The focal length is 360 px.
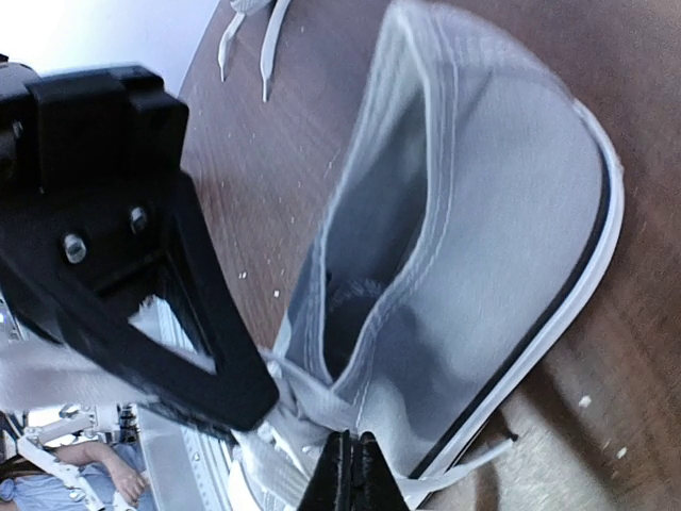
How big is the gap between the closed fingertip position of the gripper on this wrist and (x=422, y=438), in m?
0.030

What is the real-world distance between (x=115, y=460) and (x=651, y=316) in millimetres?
1064

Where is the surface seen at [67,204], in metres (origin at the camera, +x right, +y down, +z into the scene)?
(-0.073, -0.013, 0.074)

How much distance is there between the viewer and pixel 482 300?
0.335 ft

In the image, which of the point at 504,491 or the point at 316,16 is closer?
the point at 504,491

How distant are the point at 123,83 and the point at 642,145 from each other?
0.156 meters

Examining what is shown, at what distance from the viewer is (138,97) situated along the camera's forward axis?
87 millimetres

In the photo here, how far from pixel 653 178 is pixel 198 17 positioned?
2.163ft

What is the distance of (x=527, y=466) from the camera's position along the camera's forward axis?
0.323ft

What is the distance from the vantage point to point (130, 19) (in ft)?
1.491

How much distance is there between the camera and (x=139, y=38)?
488mm

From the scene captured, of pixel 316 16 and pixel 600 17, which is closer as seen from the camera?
pixel 600 17

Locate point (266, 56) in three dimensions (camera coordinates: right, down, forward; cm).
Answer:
(-6.6, -16.3, 26.5)

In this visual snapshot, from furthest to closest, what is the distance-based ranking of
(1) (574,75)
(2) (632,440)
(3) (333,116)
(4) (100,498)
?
(4) (100,498), (3) (333,116), (1) (574,75), (2) (632,440)

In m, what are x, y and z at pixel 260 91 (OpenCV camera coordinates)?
(-0.072, -0.136, 0.278)

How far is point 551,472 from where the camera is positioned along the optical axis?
9.2 cm

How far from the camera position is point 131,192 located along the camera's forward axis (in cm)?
9.0

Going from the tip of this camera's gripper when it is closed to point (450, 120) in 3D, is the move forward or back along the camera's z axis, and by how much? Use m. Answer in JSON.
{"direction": "forward", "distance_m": 0.024}

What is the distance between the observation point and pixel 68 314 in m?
0.063

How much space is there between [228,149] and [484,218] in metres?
0.274

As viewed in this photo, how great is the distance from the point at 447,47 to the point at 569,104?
5.5 cm

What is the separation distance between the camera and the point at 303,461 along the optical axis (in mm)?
83

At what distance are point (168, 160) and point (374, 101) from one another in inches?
3.91

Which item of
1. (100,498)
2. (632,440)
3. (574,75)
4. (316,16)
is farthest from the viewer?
(100,498)

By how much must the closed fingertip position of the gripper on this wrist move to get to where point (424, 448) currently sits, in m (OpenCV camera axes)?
(0.025, 0.011, 0.016)

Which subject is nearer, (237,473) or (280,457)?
(280,457)

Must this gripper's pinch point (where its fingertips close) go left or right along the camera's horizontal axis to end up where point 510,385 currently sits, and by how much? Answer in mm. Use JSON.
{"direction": "right", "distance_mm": 49}
